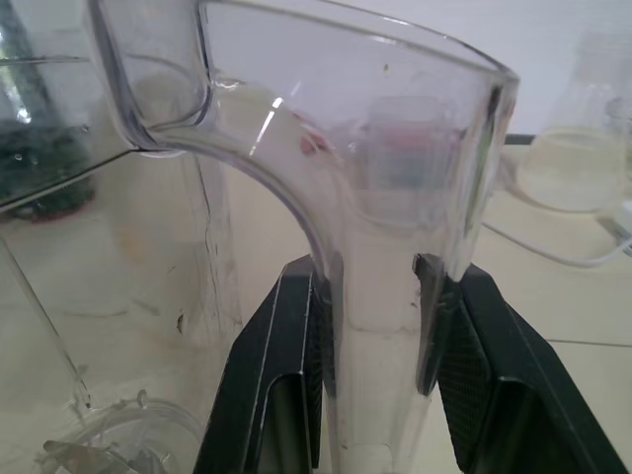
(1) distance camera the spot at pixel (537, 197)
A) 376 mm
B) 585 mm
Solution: A)
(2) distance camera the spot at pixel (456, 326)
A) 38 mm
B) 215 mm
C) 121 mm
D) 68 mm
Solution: D)
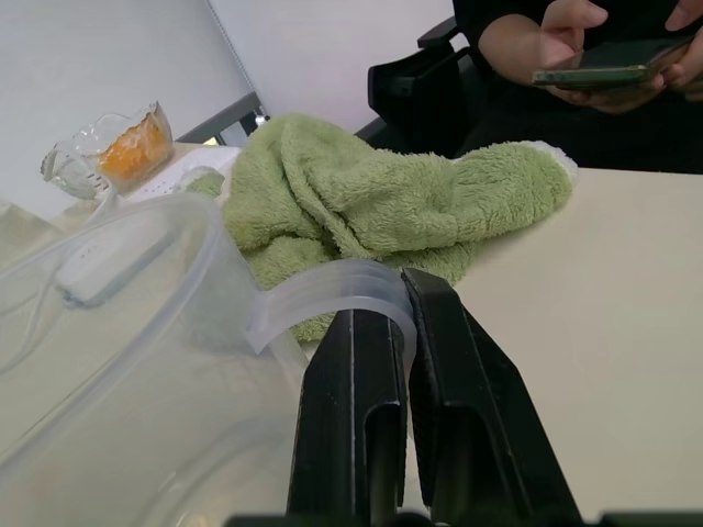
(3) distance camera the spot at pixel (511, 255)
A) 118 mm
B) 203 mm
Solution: B)
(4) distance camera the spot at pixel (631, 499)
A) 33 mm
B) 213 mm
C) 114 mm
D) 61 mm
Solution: C)
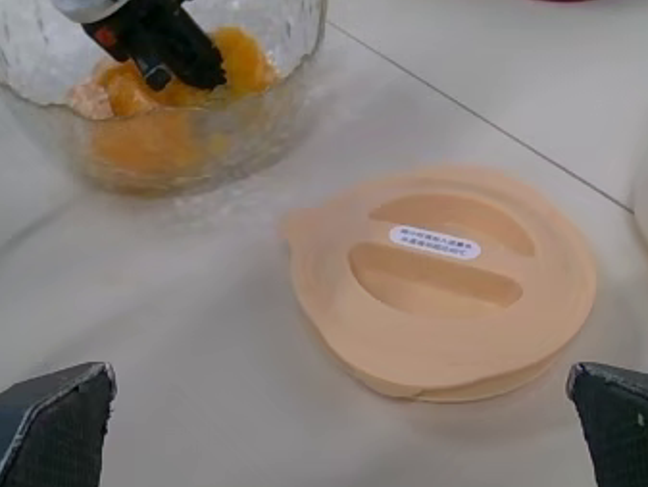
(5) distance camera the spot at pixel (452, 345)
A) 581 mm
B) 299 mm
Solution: B)
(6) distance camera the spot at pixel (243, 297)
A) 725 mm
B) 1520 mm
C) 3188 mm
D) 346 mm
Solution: D)
